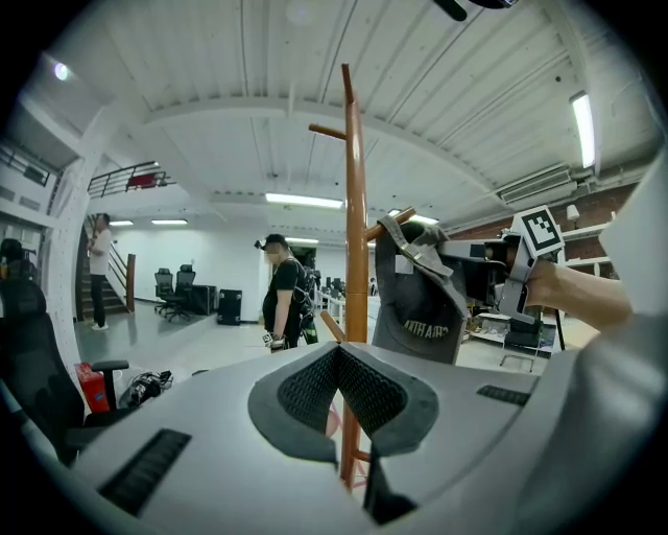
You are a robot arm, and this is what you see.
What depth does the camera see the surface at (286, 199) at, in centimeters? 222.9 cm or so.
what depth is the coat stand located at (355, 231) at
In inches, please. Depth: 8.8 in.
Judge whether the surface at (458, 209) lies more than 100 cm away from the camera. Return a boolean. true
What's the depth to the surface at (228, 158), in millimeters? I'd estimate 1687 mm.
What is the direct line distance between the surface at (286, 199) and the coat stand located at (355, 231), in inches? The distance is about 93.0 in.
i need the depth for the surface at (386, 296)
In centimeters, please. Depth: 22.4 cm.
